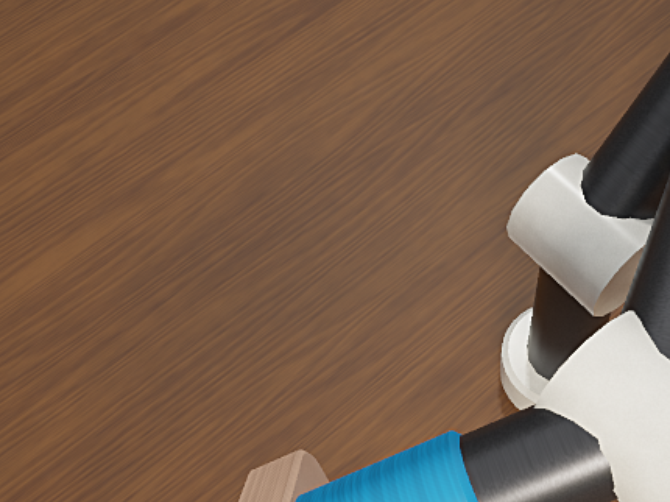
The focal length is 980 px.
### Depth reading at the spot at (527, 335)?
Approximately 25.6 inches

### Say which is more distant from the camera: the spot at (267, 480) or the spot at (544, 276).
The spot at (544, 276)

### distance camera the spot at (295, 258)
Approximately 29.1 inches

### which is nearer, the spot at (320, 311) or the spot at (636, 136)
The spot at (636, 136)

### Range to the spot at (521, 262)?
Approximately 28.3 inches

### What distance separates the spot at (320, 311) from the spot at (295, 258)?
Approximately 2.0 inches

